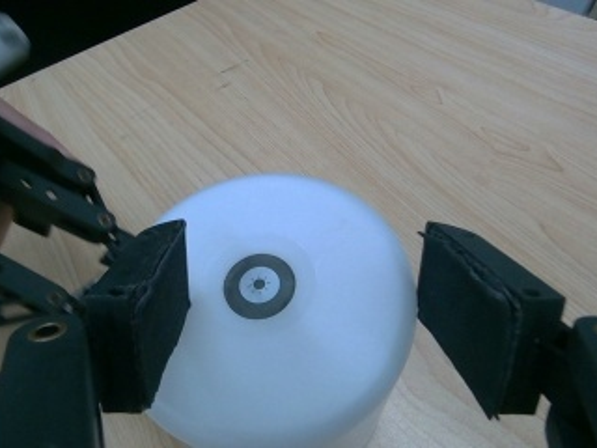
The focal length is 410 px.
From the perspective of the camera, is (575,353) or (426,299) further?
(426,299)

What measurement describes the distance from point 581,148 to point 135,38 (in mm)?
425

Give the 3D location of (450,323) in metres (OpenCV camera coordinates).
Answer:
(0.032, 0.021, 0.089)

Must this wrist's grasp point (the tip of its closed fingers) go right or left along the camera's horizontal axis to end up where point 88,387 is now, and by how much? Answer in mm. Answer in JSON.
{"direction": "left", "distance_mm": 29}

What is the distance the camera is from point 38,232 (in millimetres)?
191

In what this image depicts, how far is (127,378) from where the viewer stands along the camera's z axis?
66 mm

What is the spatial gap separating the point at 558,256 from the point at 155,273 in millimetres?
244

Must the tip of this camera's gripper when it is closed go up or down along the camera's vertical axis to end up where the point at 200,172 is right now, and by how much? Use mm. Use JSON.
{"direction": "up", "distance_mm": 45}

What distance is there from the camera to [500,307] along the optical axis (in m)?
0.07

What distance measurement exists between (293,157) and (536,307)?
0.25m

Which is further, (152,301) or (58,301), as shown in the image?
(58,301)

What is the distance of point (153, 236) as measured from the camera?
3.47 inches

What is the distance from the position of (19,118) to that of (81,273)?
11.5 cm

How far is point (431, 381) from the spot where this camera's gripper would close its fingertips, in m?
0.13

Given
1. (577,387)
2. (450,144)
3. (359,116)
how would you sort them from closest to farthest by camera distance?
(577,387) < (450,144) < (359,116)

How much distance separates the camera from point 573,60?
35.0cm

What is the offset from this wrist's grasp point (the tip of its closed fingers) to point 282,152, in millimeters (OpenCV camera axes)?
(-13, -61, 197)

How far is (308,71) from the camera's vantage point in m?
0.37

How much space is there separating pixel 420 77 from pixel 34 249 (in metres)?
0.33

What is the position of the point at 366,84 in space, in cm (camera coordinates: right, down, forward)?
(5.8, -11.9, 35.1)

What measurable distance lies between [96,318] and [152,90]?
351mm

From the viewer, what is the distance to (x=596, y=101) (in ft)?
1.05

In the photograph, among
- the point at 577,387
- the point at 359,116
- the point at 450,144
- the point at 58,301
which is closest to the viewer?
the point at 577,387

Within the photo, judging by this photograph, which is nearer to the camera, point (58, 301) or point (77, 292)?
point (58, 301)

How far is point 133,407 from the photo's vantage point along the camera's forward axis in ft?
0.22

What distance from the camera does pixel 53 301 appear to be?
0.495 ft

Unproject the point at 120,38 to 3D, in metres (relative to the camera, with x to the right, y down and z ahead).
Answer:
(-0.197, -0.205, 0.432)
